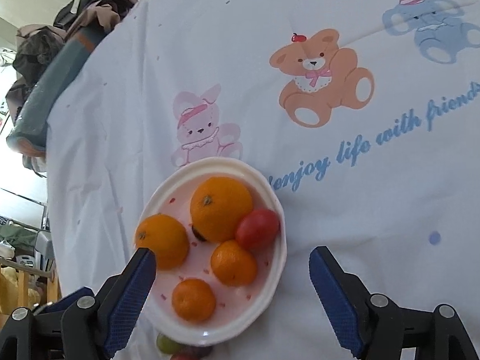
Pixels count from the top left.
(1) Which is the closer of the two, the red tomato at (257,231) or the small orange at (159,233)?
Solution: The red tomato is in front.
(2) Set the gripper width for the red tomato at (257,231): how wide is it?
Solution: Just about 4.0 cm.
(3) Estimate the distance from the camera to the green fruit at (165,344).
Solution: The depth is 22.4 cm.
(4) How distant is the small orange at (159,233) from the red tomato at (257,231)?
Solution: Estimated: 10.8 cm.
